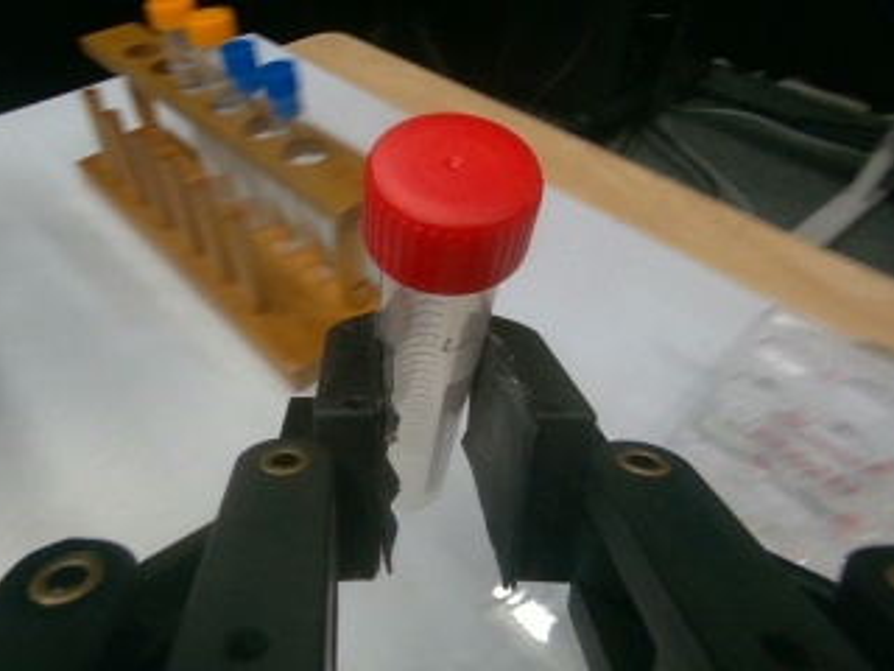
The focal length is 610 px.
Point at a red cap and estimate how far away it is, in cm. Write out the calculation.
Pixel: (453, 174)
Opposite edges: (452, 116), (452, 292)
Size in the image = 292 − 116 = 176 px
Actual size ≈ 1.9 cm
Distance = focal length × actual size / size in the image = 610 × 1.9 / 176 = 6.6 cm
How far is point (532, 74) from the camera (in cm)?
147.9
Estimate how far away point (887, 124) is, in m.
1.637
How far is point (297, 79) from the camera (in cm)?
24.1
